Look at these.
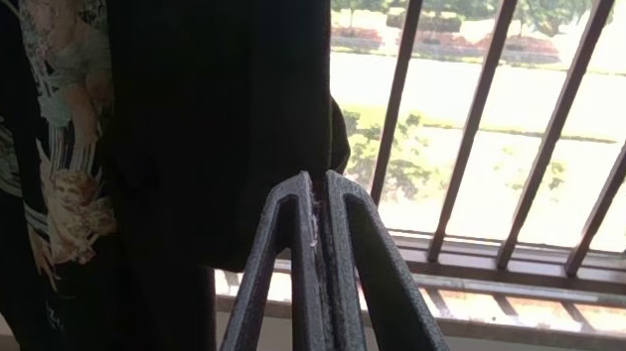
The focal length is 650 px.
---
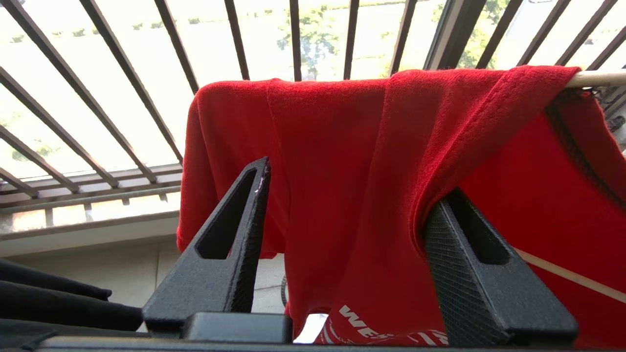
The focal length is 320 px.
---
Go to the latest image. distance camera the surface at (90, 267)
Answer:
Around 129.0 cm.
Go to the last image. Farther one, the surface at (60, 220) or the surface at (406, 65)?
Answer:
The surface at (60, 220).
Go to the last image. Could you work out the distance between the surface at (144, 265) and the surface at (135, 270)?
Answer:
Around 3.7 cm.
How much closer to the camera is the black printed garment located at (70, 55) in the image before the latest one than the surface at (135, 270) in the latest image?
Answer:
111.4 cm.
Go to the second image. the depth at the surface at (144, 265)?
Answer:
Around 130.2 cm.
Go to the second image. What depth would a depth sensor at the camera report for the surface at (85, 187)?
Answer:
Around 117.0 cm.
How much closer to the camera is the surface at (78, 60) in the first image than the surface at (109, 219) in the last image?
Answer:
97.8 cm.
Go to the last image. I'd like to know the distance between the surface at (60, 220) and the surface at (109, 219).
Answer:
Around 17.5 cm.
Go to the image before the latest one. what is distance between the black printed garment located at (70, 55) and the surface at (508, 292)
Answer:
Around 122.0 cm.
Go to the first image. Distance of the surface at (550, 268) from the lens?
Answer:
Around 128.9 cm.
